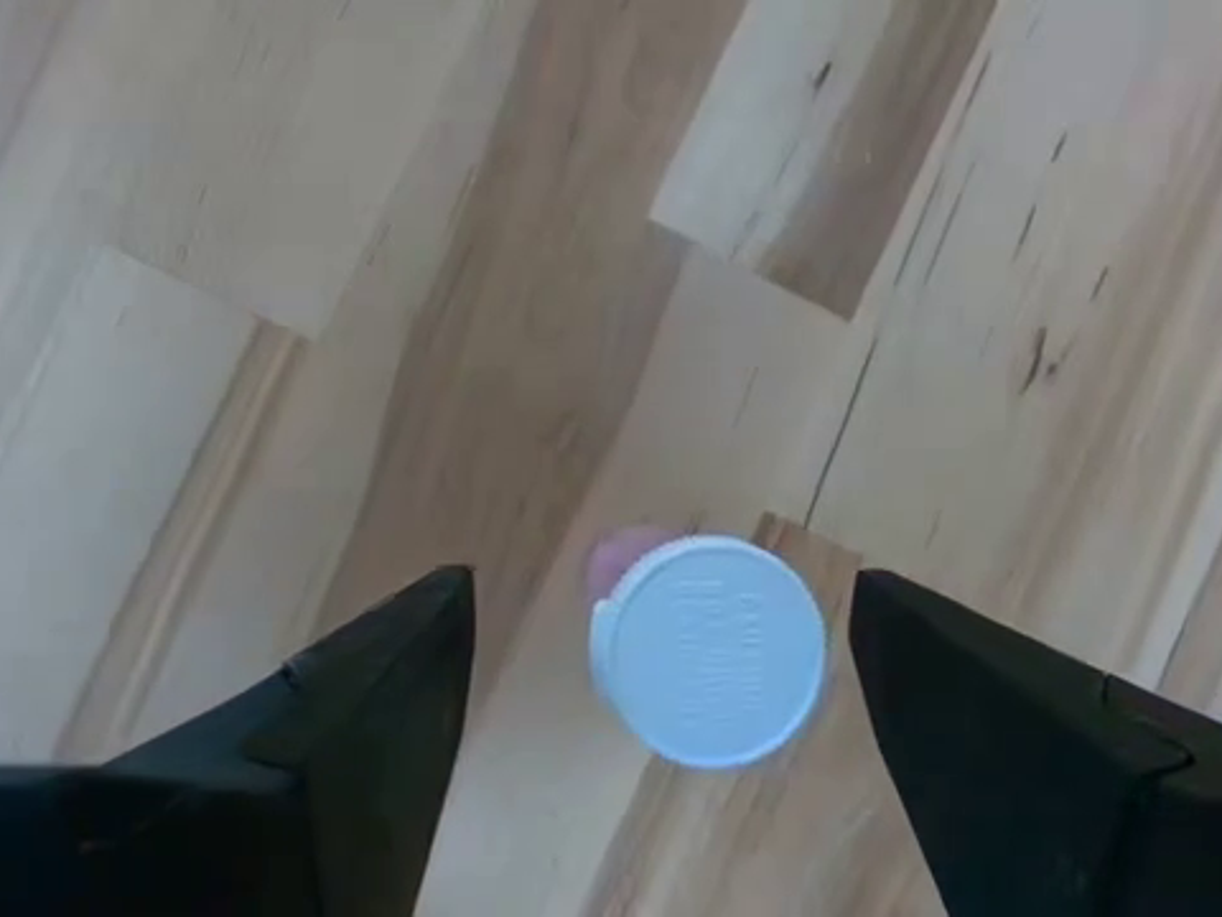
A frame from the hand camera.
### How wide does the hand have to open to take the white cap? Answer in millimeters. Number only.
27

